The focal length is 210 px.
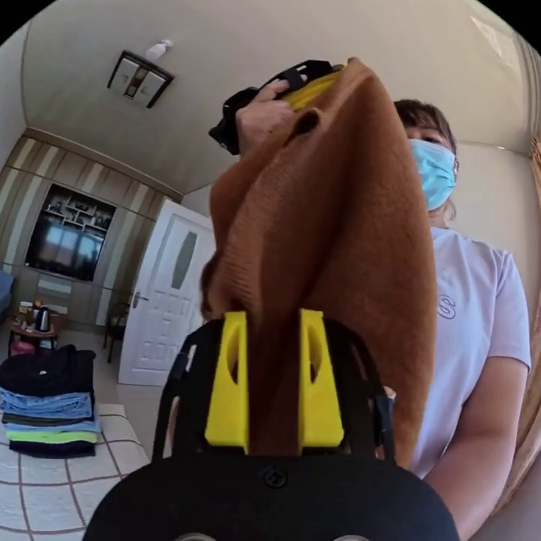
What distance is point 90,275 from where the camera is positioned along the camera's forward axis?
9.710 ft

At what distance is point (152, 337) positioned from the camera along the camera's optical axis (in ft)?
7.31

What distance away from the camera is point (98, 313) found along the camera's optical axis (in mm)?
3020

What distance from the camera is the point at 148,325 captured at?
219.7cm

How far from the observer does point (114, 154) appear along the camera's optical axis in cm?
285.1

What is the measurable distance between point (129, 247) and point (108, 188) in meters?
1.18

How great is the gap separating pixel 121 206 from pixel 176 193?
3.641 feet

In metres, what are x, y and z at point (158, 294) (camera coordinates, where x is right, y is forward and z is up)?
(-1.306, 2.286, -0.244)

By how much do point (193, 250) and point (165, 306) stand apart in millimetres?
777

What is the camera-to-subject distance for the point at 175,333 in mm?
2410

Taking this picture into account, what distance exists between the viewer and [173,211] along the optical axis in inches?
92.92

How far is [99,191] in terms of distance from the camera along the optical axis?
2944 millimetres

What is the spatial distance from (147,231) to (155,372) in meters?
2.58

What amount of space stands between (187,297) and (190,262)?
444mm

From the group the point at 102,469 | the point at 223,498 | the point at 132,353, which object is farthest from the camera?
the point at 132,353

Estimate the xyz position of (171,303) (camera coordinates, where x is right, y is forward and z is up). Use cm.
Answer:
(-120.1, 238.4, -36.0)

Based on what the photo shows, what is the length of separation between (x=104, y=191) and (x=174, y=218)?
81.23 inches

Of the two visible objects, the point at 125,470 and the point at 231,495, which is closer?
the point at 231,495

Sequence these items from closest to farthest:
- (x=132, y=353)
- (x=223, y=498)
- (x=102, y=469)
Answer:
(x=223, y=498) < (x=102, y=469) < (x=132, y=353)

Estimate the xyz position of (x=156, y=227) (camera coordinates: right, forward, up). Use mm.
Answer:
(-1276, 2226, 533)

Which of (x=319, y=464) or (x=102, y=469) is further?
(x=102, y=469)

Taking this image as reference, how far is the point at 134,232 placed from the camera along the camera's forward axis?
3469 millimetres

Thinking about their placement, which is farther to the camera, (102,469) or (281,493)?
(102,469)
